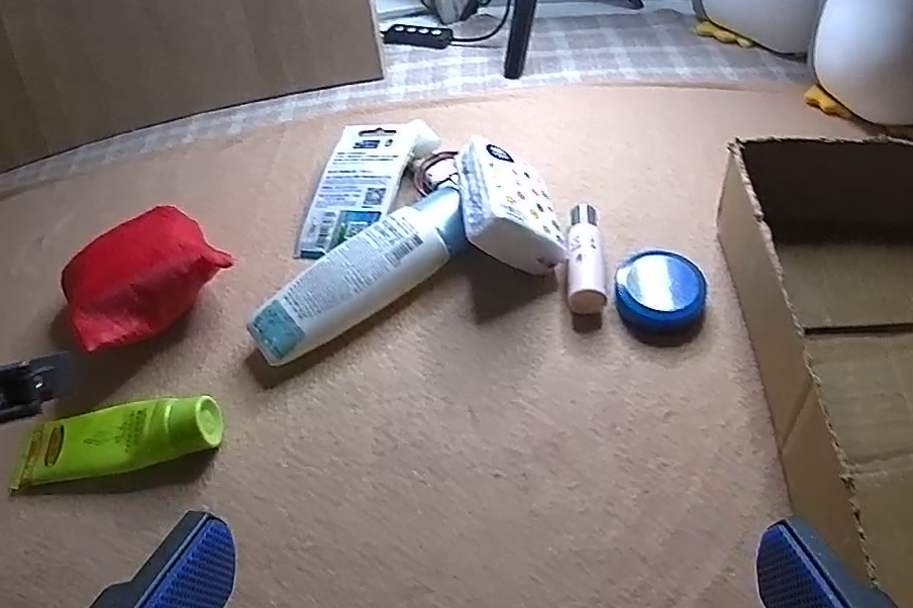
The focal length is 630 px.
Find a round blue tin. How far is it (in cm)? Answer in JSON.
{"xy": [660, 293], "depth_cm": 32.2}
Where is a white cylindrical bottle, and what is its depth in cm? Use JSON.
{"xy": [354, 281], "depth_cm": 33.2}
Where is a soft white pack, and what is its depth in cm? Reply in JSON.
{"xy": [511, 205], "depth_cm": 32.9}
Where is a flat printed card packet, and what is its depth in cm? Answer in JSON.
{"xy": [354, 190], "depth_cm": 39.3}
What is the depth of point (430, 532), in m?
0.270
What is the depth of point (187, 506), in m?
0.286
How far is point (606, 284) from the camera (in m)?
0.346
